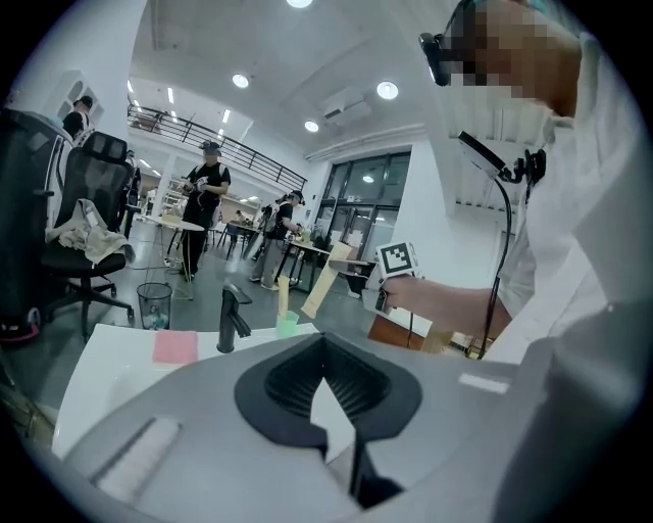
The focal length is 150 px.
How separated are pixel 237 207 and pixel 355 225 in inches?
173.95

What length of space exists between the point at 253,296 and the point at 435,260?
3.456 m

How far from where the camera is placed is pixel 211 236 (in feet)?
12.234

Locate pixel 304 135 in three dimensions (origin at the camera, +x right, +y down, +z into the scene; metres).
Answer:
(-0.806, -5.059, 5.203)

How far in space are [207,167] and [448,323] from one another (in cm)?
232.7

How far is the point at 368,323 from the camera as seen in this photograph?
6.723 feet

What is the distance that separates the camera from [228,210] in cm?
505.1

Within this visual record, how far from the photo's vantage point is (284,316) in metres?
0.437

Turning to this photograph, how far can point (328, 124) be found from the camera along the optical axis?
4495 millimetres

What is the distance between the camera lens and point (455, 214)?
8.759 ft

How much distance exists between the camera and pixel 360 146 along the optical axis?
4609mm

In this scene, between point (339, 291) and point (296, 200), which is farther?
point (339, 291)

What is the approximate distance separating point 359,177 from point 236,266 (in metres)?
4.900

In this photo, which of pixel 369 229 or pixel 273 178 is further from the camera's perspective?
pixel 273 178

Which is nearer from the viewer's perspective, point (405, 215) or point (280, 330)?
point (280, 330)

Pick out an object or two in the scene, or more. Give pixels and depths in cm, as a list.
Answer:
- toothbrush [320,283]: 39.9 cm
- cup [290,326]: 43.8 cm

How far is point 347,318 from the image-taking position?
2046 millimetres

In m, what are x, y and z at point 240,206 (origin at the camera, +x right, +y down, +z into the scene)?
(-3.204, -2.049, 5.282)
